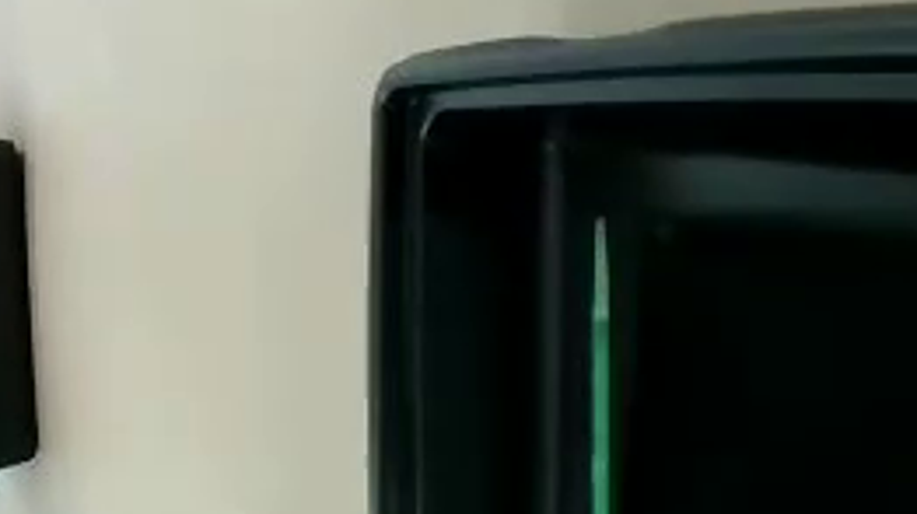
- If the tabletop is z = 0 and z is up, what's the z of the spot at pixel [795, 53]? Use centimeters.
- Its height is 2.9 cm.
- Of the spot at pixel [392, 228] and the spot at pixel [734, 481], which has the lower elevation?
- The spot at pixel [734, 481] is lower.
